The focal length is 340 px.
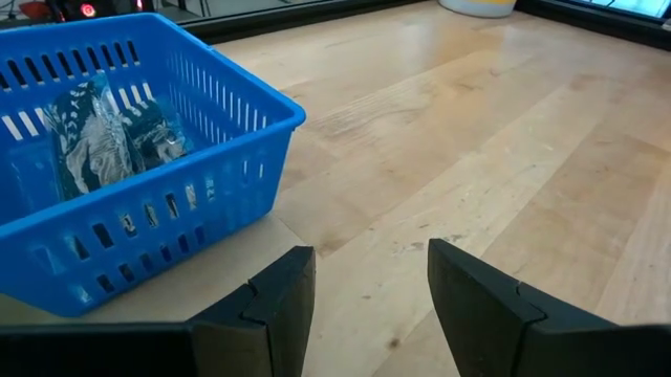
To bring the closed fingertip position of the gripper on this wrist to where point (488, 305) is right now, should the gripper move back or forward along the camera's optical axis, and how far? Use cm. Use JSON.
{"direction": "back", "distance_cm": 4.0}

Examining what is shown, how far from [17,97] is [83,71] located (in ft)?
0.116

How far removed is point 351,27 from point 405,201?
29.2 cm

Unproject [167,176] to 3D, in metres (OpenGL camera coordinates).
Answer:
(-0.055, 0.005, -0.109)

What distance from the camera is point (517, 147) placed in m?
0.231

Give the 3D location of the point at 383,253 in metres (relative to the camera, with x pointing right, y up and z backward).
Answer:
(0.020, -0.027, -0.152)

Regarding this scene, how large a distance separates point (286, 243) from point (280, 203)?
0.091 feet

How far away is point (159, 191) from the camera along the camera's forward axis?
11.2cm

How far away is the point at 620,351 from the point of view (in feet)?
0.135

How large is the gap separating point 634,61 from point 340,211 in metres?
0.426

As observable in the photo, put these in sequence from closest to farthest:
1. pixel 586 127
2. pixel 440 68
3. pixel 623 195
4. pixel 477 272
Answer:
1. pixel 477 272
2. pixel 623 195
3. pixel 586 127
4. pixel 440 68

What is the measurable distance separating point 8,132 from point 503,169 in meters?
0.284

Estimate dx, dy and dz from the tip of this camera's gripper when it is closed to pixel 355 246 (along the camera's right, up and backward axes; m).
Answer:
(-0.002, -0.005, -0.044)

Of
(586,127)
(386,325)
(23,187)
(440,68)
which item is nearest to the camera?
(386,325)

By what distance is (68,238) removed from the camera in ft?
0.328

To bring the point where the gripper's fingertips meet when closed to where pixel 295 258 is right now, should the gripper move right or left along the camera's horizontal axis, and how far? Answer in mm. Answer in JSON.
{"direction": "left", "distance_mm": 22}

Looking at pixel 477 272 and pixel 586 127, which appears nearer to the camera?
pixel 477 272

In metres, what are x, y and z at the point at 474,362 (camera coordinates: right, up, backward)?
(0.031, -0.039, -0.077)

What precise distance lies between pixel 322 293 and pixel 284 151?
0.060 meters

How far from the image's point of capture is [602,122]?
0.877 feet

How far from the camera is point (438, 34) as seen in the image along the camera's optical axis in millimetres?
401

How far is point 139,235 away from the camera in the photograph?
121mm

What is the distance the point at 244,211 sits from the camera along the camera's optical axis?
0.505ft

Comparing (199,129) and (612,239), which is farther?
(199,129)

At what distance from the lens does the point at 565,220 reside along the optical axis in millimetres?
181

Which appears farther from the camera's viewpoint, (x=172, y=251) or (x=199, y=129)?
(x=199, y=129)

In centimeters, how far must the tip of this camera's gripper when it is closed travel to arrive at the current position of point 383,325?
3.6
